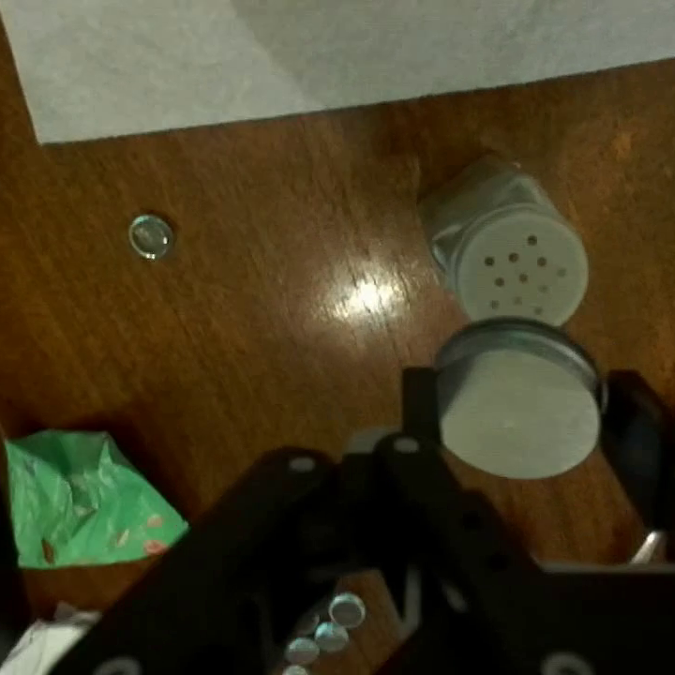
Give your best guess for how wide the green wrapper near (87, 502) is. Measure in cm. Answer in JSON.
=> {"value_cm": 7.3}
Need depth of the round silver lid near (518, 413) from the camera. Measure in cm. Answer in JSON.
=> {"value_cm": 16.3}
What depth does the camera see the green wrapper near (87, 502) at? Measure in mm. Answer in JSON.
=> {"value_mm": 318}
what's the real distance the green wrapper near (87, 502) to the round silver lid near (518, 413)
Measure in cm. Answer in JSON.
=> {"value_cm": 23.8}
